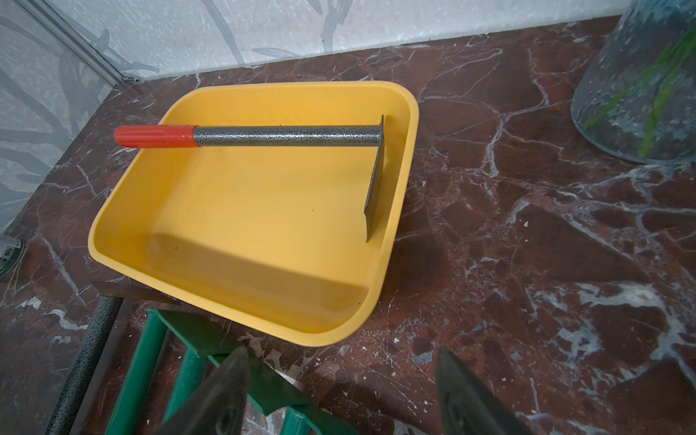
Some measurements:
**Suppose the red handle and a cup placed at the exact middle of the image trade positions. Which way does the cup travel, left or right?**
left

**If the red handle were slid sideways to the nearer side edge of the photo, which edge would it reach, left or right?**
left

